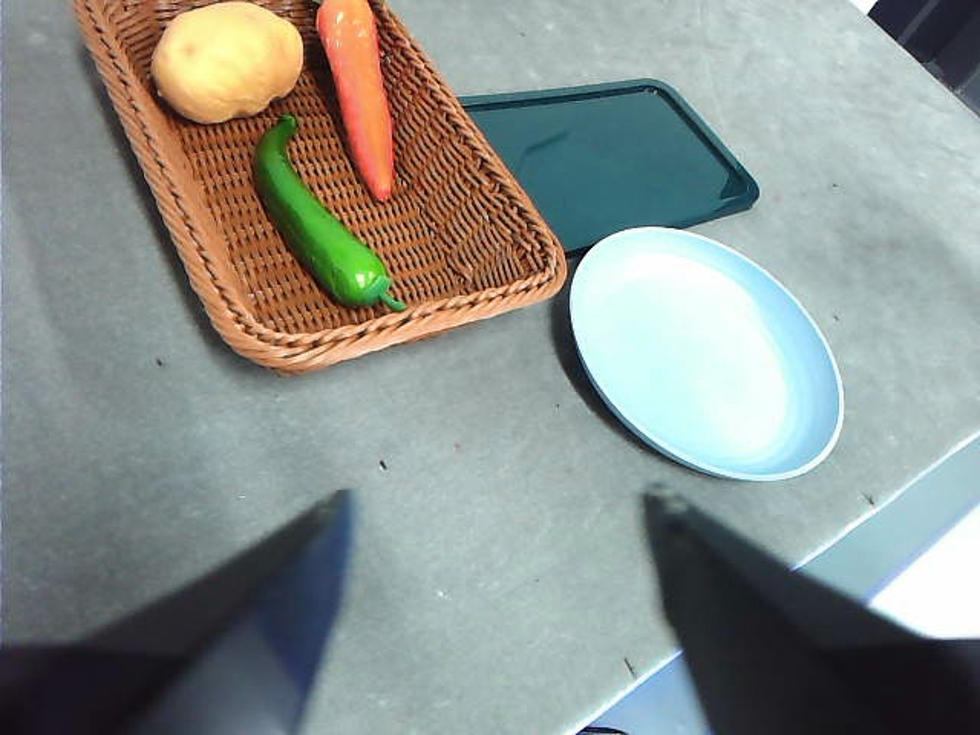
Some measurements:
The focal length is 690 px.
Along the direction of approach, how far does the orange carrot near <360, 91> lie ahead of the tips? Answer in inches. Around 14.1 in forward.
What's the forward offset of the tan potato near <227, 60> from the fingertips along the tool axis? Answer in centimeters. 31.8 cm more.
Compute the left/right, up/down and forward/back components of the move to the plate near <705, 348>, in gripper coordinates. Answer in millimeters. Using the gripper's own axes, the move from the fingertips to the plate near <705, 348> is 142 mm right, 85 mm down and 346 mm forward.
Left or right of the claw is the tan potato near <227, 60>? Left.
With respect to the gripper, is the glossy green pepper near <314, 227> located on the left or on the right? left
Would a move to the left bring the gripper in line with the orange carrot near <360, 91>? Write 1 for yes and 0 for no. 1
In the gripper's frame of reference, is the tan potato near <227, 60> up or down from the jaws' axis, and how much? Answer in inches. The up/down offset of the tan potato near <227, 60> from the tool axis, in the gripper frame, is 3.8 in up.
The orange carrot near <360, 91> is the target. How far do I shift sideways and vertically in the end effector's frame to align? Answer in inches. The gripper should go 3.5 in left and 3.2 in up.
